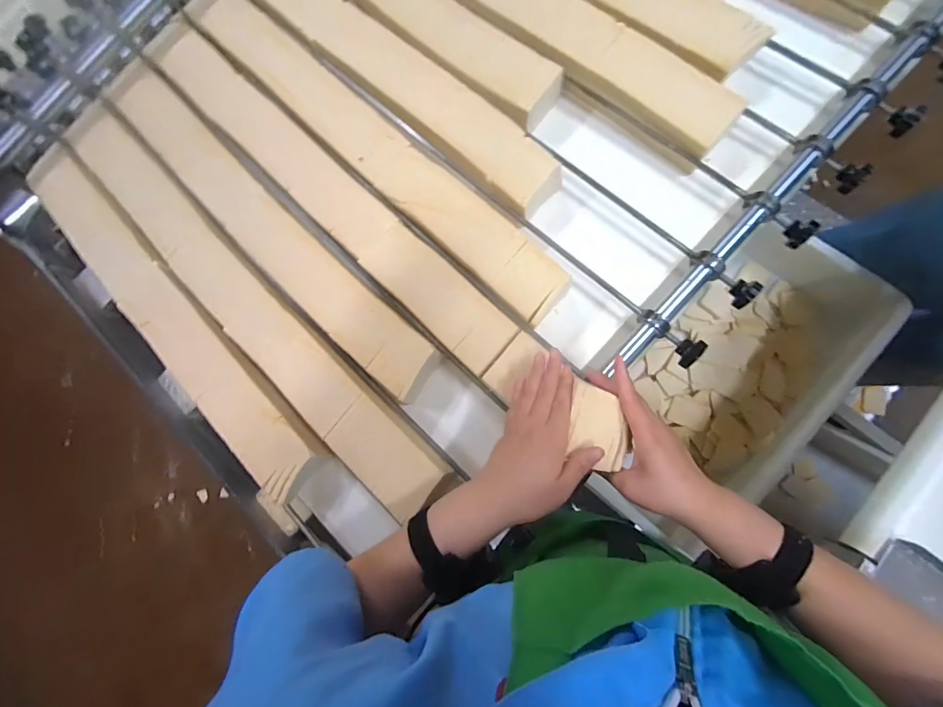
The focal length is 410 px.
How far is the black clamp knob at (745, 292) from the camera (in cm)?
48.5
